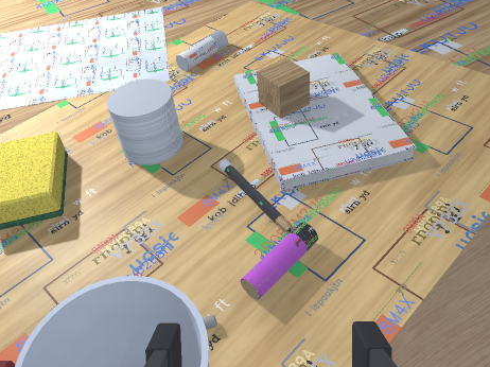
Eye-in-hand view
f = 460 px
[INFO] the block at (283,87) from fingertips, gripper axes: 0.9 inches right, 4.5 inches up, 10.5 inches forward
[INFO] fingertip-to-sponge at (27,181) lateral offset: 7.6 inches left
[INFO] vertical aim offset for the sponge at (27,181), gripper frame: 1.3 inches up
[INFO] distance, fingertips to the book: 11.3 inches
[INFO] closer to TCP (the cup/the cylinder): the cup
